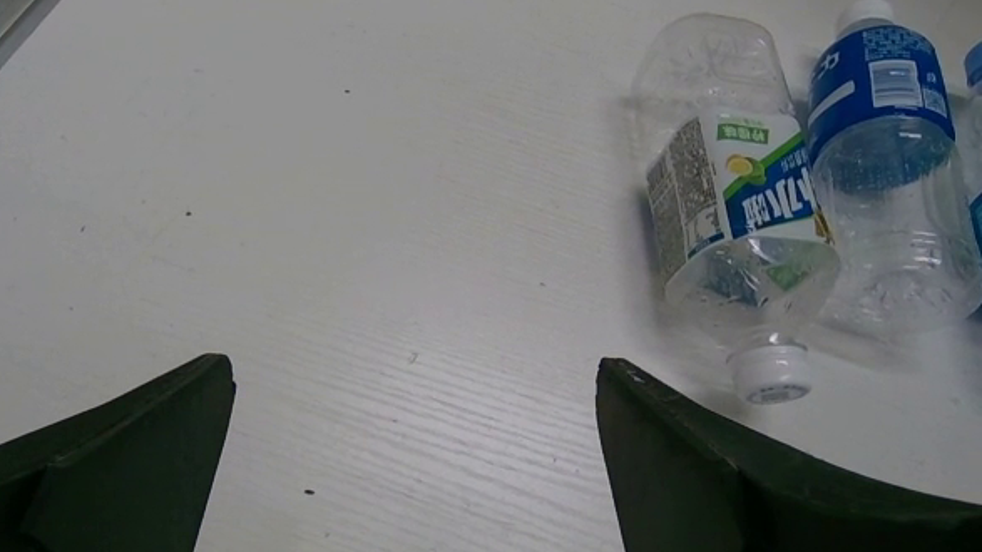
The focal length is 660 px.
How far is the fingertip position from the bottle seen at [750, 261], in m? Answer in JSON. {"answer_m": 0.189}
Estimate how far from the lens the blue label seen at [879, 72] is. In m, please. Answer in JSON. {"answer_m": 0.335}
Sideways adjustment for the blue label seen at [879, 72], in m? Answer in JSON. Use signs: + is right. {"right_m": 0.234}
